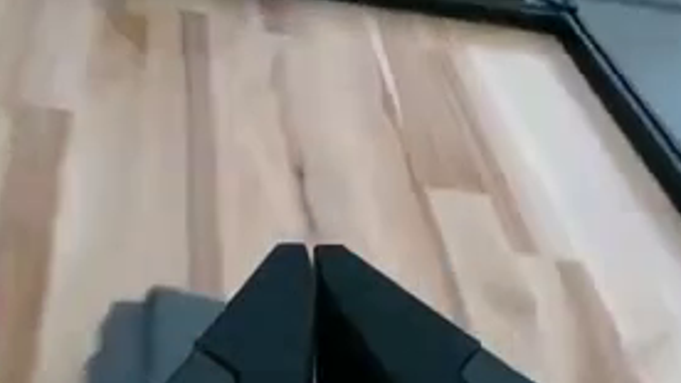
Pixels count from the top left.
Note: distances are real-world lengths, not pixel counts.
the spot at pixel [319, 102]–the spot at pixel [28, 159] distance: 20.0 centimeters
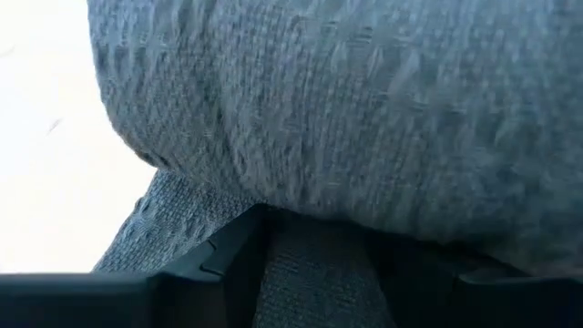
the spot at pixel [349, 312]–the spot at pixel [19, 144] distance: 17.0 centimeters
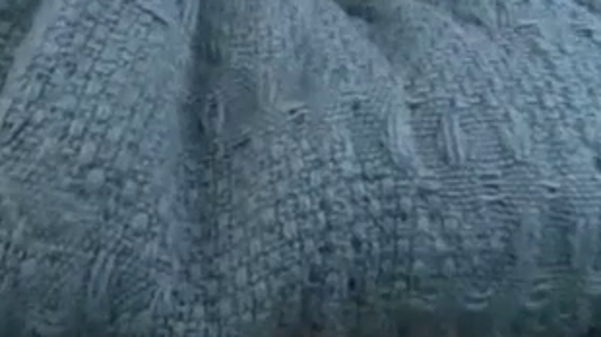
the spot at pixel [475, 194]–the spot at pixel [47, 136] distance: 4.7 centimeters
